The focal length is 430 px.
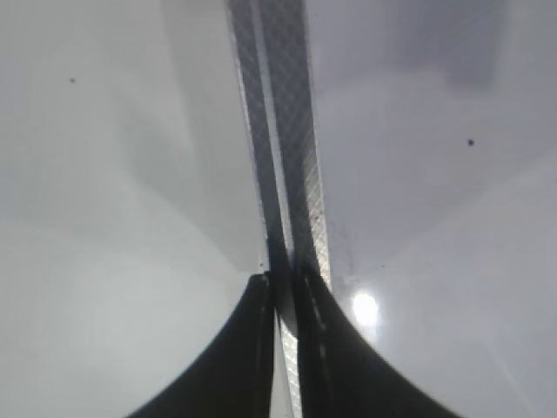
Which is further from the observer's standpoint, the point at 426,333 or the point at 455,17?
the point at 426,333

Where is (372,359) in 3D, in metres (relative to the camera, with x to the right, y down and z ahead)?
(0.017, 0.030, 0.078)

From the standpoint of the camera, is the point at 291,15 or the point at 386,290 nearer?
the point at 291,15

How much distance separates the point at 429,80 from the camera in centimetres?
13.3

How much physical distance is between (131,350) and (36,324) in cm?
3.7

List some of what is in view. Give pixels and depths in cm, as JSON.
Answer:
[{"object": "grey frame rail", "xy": [278, 131], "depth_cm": 13.0}]

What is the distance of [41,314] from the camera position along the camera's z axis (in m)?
0.16

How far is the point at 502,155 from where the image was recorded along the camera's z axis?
14.5cm

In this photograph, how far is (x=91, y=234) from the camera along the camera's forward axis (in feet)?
0.49

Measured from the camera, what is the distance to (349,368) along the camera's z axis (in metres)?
0.07

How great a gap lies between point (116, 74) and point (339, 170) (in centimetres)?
7.6

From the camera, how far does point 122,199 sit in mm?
145

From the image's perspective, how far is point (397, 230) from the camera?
154mm

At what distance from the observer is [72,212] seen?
14.6 centimetres

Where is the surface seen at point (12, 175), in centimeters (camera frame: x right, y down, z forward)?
(-8.6, -0.6, 13.9)

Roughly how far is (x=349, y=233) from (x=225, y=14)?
8.4cm
